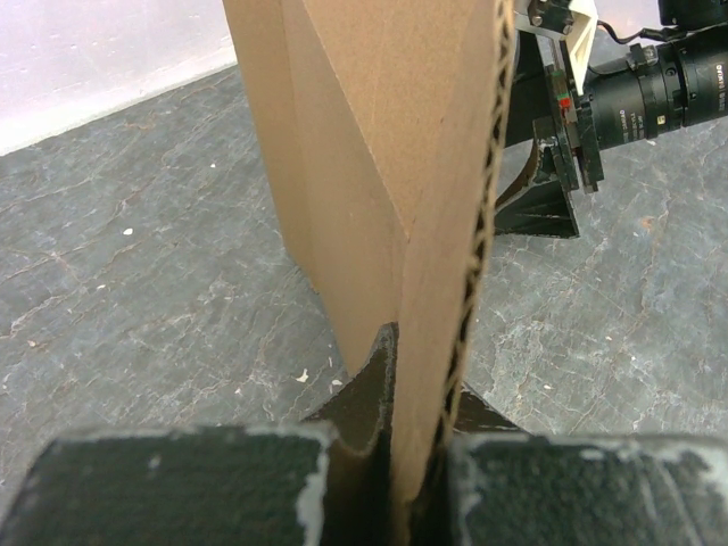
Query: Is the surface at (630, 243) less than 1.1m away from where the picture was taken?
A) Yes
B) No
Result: A
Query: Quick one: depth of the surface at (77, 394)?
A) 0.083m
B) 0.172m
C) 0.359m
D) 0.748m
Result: C
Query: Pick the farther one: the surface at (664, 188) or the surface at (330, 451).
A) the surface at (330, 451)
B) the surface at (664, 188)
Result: B
